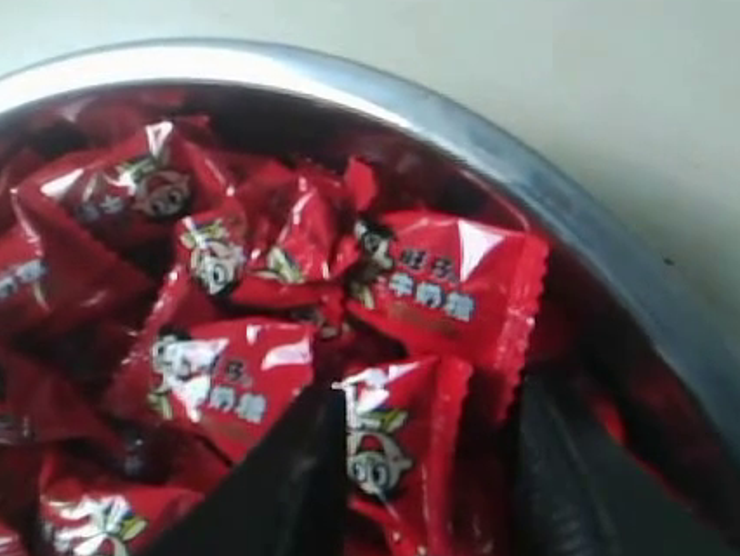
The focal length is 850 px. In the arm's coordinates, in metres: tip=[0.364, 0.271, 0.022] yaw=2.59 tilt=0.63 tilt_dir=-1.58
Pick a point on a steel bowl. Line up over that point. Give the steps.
Steel bowl: pixel (277, 96)
Where the gripper would land: (457, 437)
Offset right in the image: about -0.030 m
Offset up in the image: about 0.054 m
Image right, in the arm's axes = (cos(yaw), sin(yaw)) = (cos(2.59), sin(2.59)) = (-0.852, 0.524)
Image up, in the arm's axes = (-sin(yaw), cos(yaw)) = (-0.524, -0.852)
Move = offset right * image right + offset up * image up = -0.030 * (-0.852, 0.524) + 0.054 * (-0.524, -0.852) = (-0.003, -0.062) m
New position = tip + move = (0.364, 0.271) + (-0.003, -0.062) = (0.361, 0.209) m
Distance to move = sqrt((-0.003)^2 + (-0.062)^2) = 0.062 m
Lined up before moving (within 0.02 m)? 0.062 >= 0.02, so no
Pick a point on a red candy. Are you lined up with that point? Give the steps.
Red candy: pixel (450, 285)
Where the gripper would land: (457, 437)
Offset right in the image: about -0.002 m
Offset up in the image: about 0.024 m
Image right, in the arm's axes = (cos(yaw), sin(yaw)) = (cos(2.59), sin(2.59)) = (-0.852, 0.524)
Image up, in the arm's axes = (-sin(yaw), cos(yaw)) = (-0.524, -0.852)
Move = offset right * image right + offset up * image up = -0.002 * (-0.852, 0.524) + 0.024 * (-0.524, -0.852) = (-0.011, -0.021) m
New position = tip + move = (0.364, 0.271) + (-0.011, -0.021) = (0.353, 0.250) m
Distance to move = sqrt((-0.011)^2 + (-0.021)^2) = 0.024 m
Lined up (within 0.02 m)? 0.024 >= 0.02, so no
